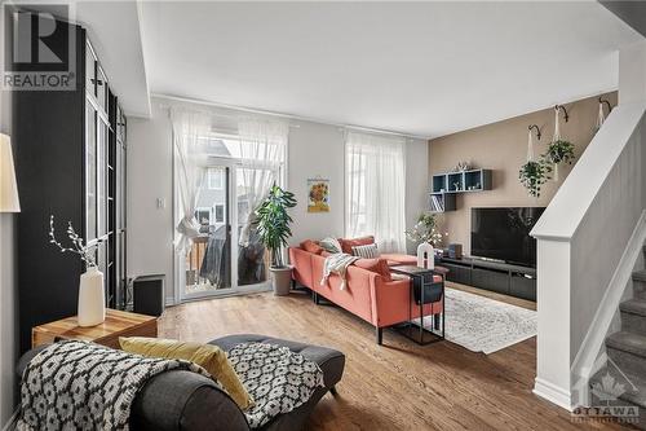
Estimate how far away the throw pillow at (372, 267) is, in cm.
299.2
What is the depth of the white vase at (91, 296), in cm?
184.7
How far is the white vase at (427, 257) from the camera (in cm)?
318.8
